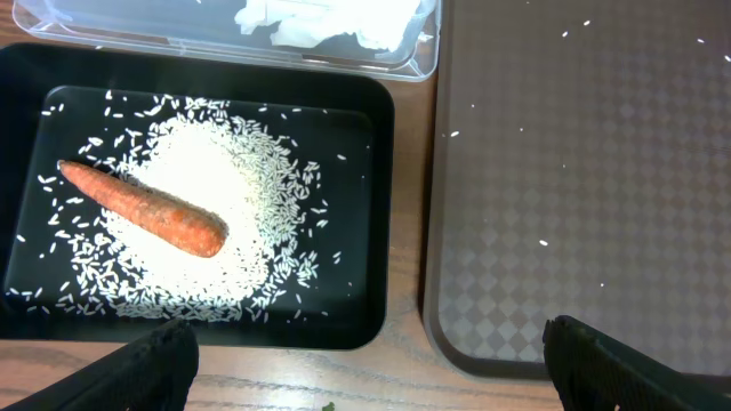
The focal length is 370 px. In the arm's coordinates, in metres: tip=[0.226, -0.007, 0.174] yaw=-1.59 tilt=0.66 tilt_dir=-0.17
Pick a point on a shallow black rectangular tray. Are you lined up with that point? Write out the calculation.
Shallow black rectangular tray: pixel (39, 67)
Spot straight below the gripper: (337, 300)
Error right in the picture ≈ -0.219 m
Error up in the picture ≈ 0.160 m
Picture right, in the arm's axes = (cos(yaw), sin(yaw)) = (cos(-1.59), sin(-1.59)) = (-0.019, -1.000)
Picture up, in the arm's axes = (-sin(yaw), cos(yaw)) = (1.000, -0.019)
Move = error right × picture right + error up × picture up = -0.219 × (-0.019, -1.000) + 0.160 × (1.000, -0.019) = (0.164, 0.216) m
Goal = tip + move = (0.226, -0.007) + (0.164, 0.216) = (0.390, 0.209) m
Distance to move = √(0.164² + 0.216²) = 0.271 m
Lined up (within 0.02 m)? 0.271 ≥ 0.02, so no
